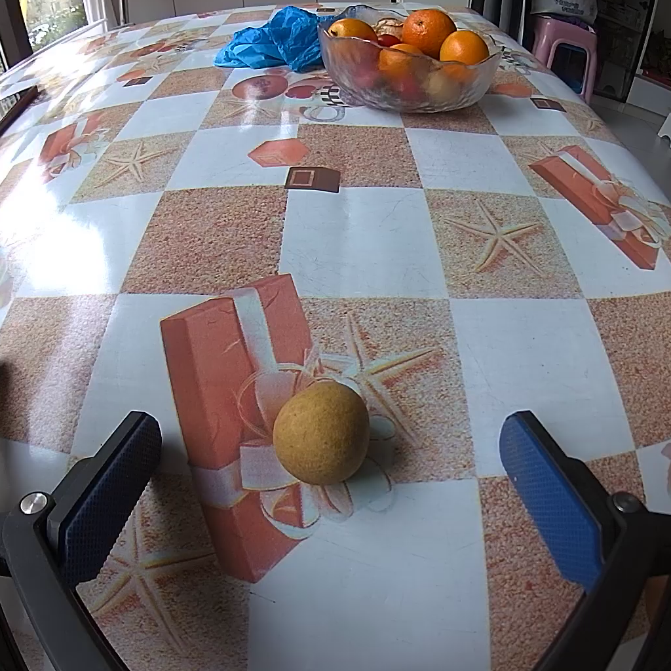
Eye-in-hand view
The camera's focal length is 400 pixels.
How far does the tan round fruit at pixel (322, 427) lie from the point of view of this shot? Roughly is fine. Roughly 9 centimetres.
